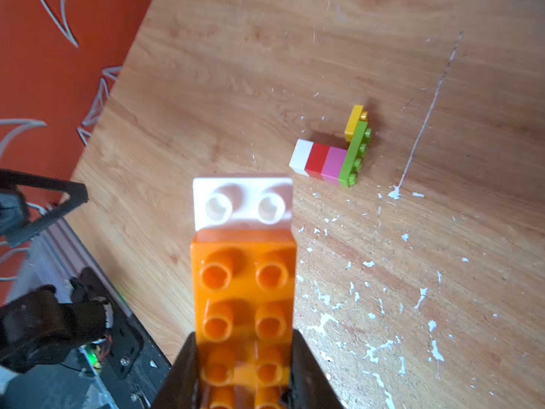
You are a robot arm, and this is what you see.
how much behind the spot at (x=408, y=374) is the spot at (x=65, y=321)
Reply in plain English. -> How much farther the spot at (x=65, y=321) is than the spot at (x=408, y=374) from the camera: 5.6 centimetres.
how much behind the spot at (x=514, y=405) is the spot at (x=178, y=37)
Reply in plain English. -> How much farther the spot at (x=178, y=37) is than the spot at (x=514, y=405) from the camera: 21.0 centimetres.
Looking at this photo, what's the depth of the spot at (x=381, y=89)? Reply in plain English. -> Seen from the camera, the spot at (x=381, y=89) lies at a depth of 30.8 centimetres.
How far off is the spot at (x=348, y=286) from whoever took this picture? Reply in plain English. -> The z-distance from the camera to the spot at (x=348, y=286) is 28.9 centimetres.
